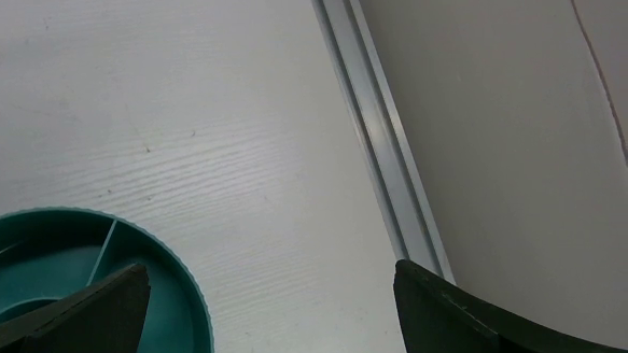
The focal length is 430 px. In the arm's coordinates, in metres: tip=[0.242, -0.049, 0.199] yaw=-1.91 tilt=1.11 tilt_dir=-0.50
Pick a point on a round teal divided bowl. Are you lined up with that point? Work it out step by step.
Round teal divided bowl: pixel (23, 260)
Going straight down, the gripper lands at: (206, 292)
Offset right in the image ≈ -0.114 m
Offset up in the image ≈ 0.017 m
Image right, in the arm's axes = (cos(yaw), sin(yaw)) = (cos(-1.91), sin(-1.91)) = (-0.333, -0.943)
Image up, in the arm's axes = (-sin(yaw), cos(yaw)) = (0.943, -0.333)
Move = offset right · image right + offset up · image up = -0.114 · (-0.333, -0.943) + 0.017 · (0.943, -0.333) = (0.054, 0.102) m
New position = tip + move = (0.242, -0.049) + (0.054, 0.102) = (0.296, 0.053) m
Distance to move = √(0.054² + 0.102²) = 0.115 m
Lined up (within 0.02 m)? 0.115 ≥ 0.02, so no
